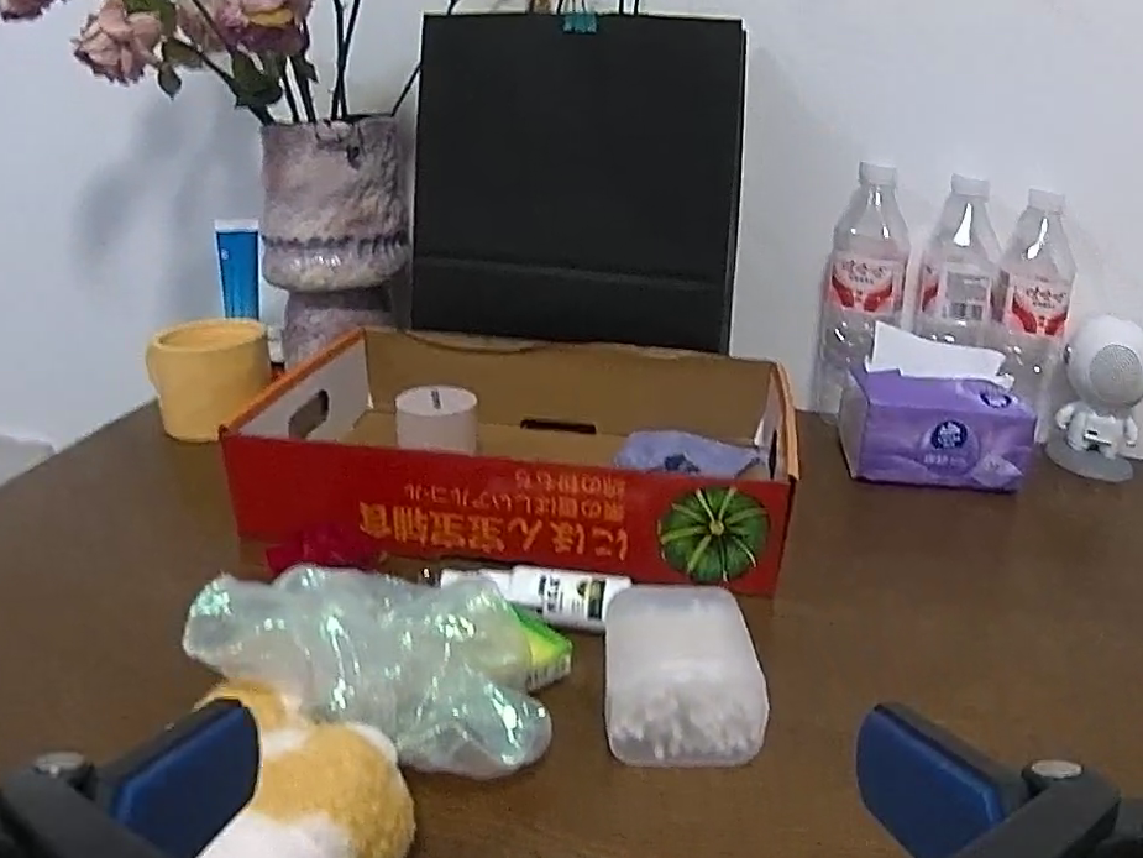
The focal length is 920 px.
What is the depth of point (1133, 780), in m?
0.35
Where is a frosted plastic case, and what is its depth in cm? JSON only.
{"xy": [686, 684], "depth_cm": 36.3}
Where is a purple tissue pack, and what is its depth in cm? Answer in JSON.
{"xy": [906, 428], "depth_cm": 62.8}
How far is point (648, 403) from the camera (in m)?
0.69
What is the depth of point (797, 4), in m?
0.67
